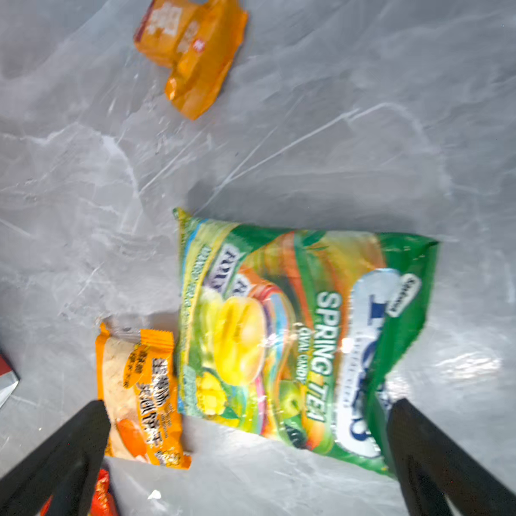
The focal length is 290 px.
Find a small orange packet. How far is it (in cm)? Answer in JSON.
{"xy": [189, 36], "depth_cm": 16.7}
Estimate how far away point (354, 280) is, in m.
0.15
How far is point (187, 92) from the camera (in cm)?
17.6
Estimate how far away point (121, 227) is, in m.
0.22
